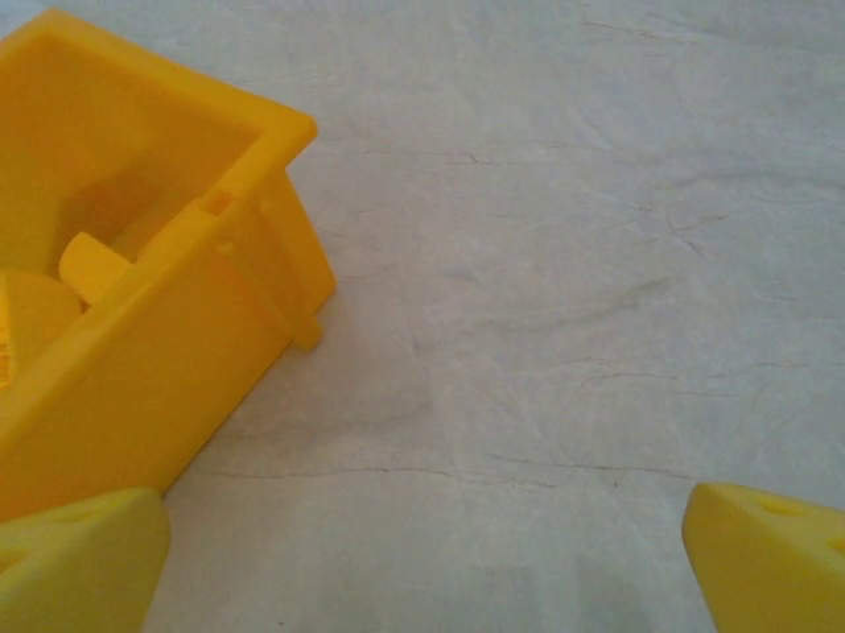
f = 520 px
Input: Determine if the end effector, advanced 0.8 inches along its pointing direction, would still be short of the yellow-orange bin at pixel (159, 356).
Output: Yes
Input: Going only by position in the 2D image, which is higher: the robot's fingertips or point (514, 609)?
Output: In the 2D image, the robot's fingertips appear higher than point (514, 609).
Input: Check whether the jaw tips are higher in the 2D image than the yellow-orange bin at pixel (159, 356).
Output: No.
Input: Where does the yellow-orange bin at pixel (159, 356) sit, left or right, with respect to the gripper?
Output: Left, judging by the image.
